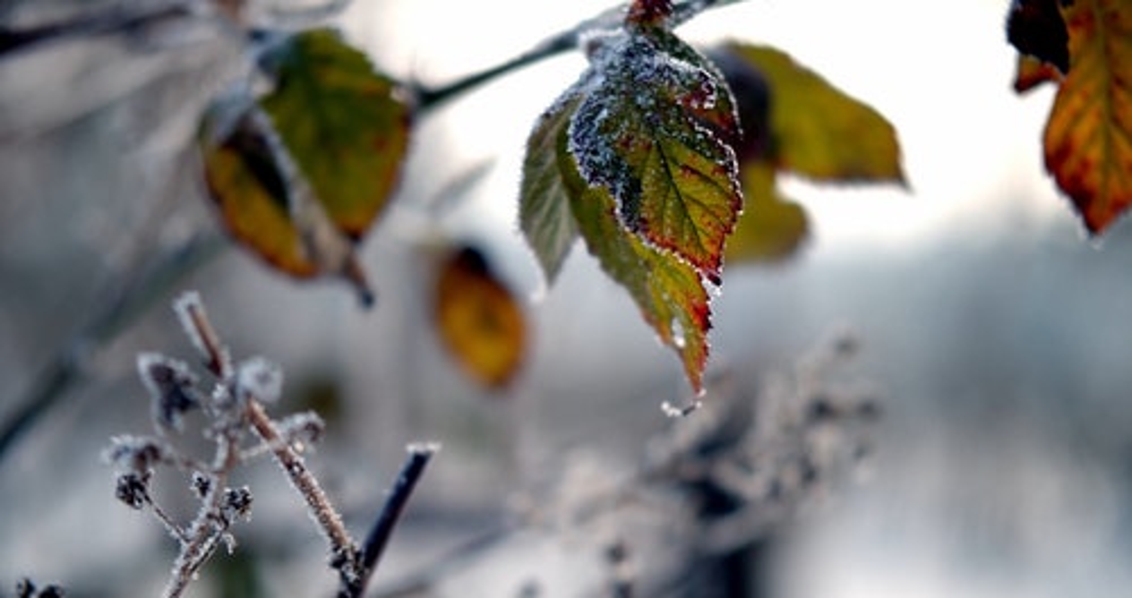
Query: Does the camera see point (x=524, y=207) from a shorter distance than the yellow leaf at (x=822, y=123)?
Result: yep
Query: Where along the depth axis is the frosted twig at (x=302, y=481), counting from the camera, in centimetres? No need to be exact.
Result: roughly 25 centimetres
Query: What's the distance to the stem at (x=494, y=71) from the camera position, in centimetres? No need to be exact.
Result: roughly 33 centimetres
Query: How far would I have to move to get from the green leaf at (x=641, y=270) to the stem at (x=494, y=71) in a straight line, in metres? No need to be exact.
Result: roughly 0.06 metres
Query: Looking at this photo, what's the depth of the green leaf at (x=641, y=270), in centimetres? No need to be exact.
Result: roughly 28 centimetres
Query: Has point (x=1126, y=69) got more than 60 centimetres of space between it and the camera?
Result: nope
